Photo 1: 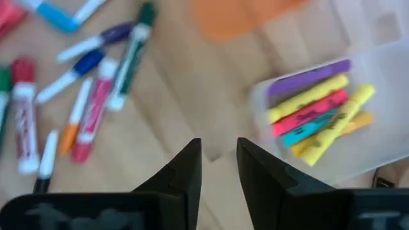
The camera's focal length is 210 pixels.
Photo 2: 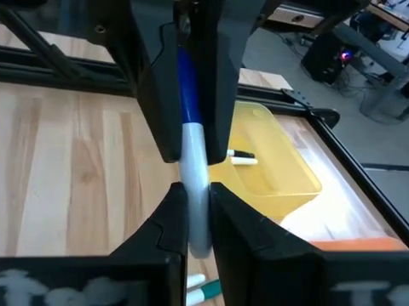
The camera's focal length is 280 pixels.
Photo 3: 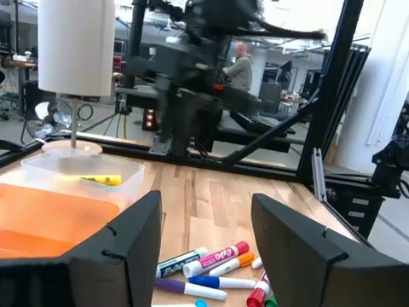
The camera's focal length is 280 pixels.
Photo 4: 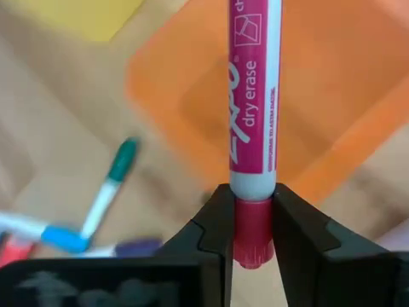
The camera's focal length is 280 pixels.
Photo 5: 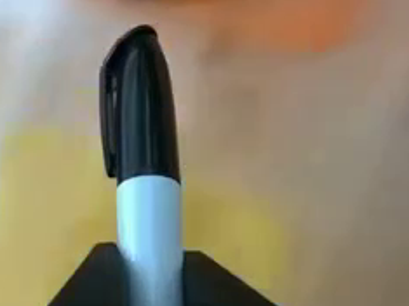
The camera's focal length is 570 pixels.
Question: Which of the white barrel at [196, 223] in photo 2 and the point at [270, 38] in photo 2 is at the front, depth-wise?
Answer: the white barrel at [196, 223] in photo 2

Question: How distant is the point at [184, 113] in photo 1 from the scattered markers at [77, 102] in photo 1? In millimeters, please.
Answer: approx. 118 mm

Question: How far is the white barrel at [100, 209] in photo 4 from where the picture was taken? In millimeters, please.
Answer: approx. 226 mm

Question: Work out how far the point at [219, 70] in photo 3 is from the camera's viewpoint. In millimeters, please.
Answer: approx. 362 mm

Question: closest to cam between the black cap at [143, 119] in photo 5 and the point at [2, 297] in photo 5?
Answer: the black cap at [143, 119] in photo 5

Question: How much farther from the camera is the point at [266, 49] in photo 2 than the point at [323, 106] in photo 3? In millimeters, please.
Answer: 2971 mm

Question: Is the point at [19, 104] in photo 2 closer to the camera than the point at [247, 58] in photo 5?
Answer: no

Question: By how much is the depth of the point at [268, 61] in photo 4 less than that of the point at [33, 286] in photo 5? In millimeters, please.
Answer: 213 mm

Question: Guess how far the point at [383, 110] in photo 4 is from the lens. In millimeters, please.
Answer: approx. 189 mm

